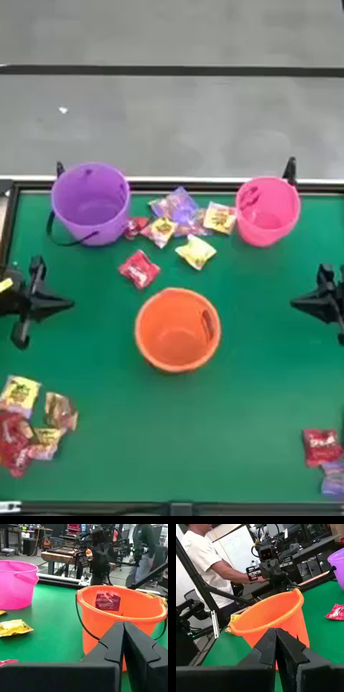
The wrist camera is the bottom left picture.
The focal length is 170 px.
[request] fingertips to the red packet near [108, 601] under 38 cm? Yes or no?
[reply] Yes
